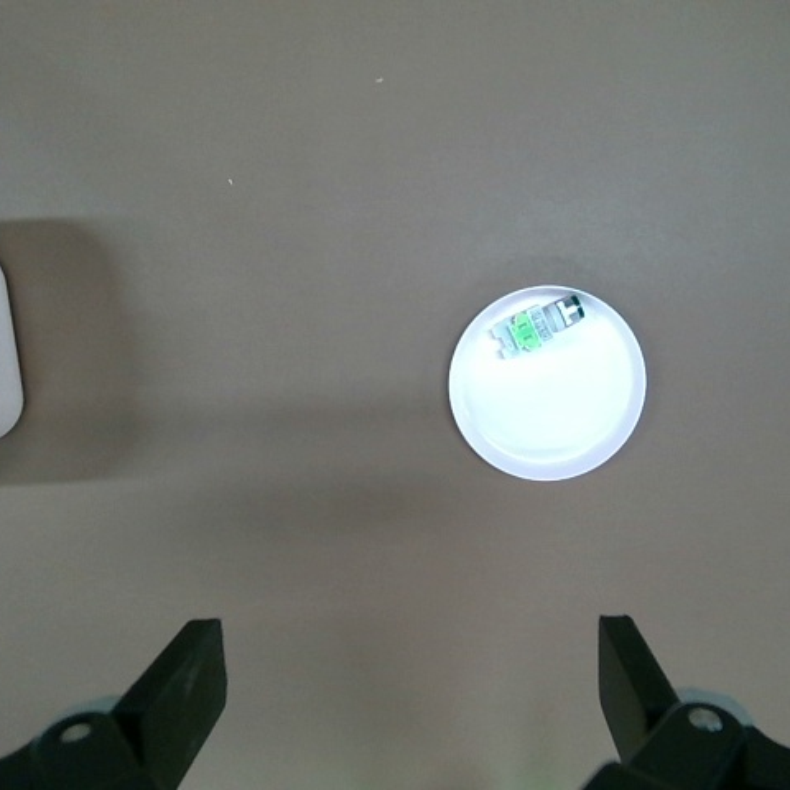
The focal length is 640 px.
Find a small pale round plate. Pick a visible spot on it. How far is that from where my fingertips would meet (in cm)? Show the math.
Where the fingertips would meet: at (411, 629), depth ≈ 16.4 cm
Small pale round plate: at (545, 412), depth ≈ 61.8 cm
Ahead = object depth - fingertip depth = 61.8 - 16.4 = 45.4 cm
Right of the fingertips ≈ 10.0 cm
Down from the fingertips ≈ -4.6 cm
Straight-line distance = sqrt(ahead^2 + right^2 + down^2) = sqrt(45.4^2 + 10.0^2 + (-4.6)^2) = 46.7 cm
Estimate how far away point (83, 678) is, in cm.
67.2
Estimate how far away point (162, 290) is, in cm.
61.4
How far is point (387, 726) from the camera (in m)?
0.669
